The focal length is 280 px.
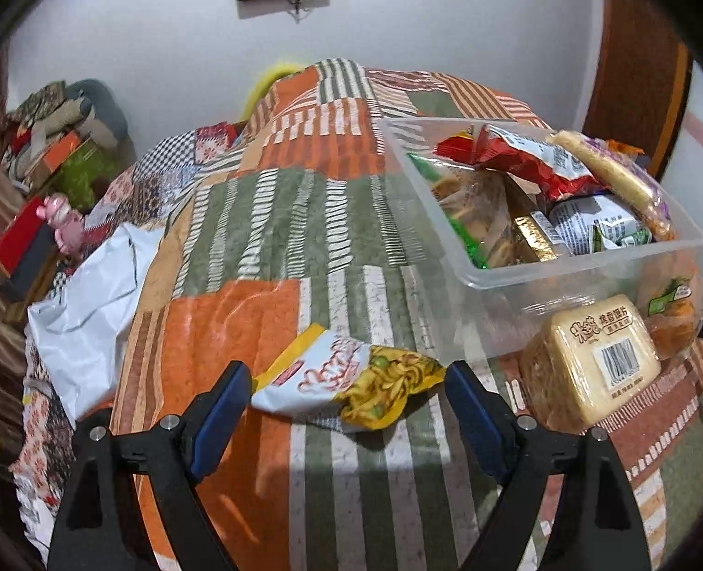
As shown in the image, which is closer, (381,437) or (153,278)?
(381,437)

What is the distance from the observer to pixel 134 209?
636 mm

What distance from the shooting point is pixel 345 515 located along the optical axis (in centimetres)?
9.0

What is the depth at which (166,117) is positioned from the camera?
3.430 feet

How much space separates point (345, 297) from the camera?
172 millimetres

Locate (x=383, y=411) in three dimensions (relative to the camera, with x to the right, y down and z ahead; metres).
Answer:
(0.013, 0.051, 0.106)

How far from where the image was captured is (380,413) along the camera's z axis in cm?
10.5

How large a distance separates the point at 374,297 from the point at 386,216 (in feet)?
0.244

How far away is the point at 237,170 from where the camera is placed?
1.188 ft

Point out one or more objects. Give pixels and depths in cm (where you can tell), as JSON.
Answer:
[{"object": "pale wrapped cake block", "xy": [588, 360], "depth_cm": 8.8}, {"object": "clear plastic bin", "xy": [478, 277]}, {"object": "white plastic bag", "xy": [91, 300]}, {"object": "white-and-yellow noodle packet", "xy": [349, 383], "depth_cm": 11.4}]

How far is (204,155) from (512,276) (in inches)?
34.70

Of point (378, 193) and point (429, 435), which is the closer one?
point (429, 435)

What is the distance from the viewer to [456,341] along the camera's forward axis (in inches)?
4.76

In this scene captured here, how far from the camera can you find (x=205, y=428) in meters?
0.068

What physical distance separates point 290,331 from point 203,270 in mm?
92

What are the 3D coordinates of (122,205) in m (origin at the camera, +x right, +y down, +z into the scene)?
(-0.715, -0.253, 0.644)

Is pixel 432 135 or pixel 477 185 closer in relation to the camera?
pixel 477 185

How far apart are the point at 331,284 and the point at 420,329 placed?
62mm
